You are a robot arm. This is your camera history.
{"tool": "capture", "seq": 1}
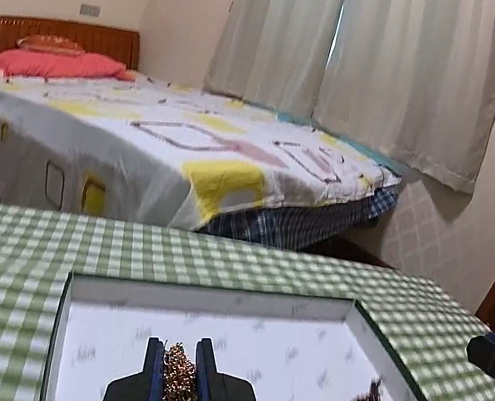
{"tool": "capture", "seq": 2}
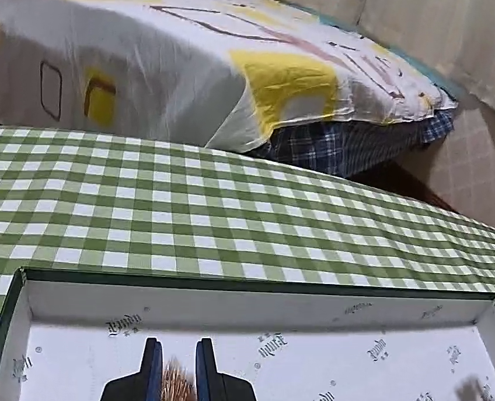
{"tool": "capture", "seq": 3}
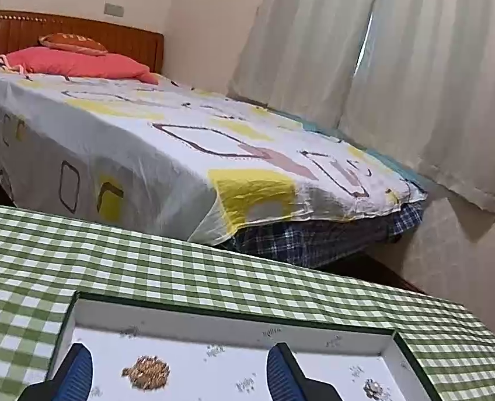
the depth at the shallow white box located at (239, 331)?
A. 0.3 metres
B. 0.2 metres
A. 0.3 metres
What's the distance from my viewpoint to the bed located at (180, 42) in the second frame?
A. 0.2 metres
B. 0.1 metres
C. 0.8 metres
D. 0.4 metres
D. 0.4 metres
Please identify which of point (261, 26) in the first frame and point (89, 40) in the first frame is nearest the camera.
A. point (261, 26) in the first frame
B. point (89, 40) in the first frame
A. point (261, 26) in the first frame
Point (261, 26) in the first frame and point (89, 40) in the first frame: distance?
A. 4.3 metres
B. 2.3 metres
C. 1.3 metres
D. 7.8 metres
C. 1.3 metres
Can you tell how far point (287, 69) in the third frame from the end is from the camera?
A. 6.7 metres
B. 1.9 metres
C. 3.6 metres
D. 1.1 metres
B. 1.9 metres
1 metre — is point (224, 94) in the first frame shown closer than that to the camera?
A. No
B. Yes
A. No
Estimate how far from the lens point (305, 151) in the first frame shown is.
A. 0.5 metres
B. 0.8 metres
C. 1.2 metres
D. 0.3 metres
C. 1.2 metres
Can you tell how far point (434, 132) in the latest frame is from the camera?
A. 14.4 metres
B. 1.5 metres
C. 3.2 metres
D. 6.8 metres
B. 1.5 metres
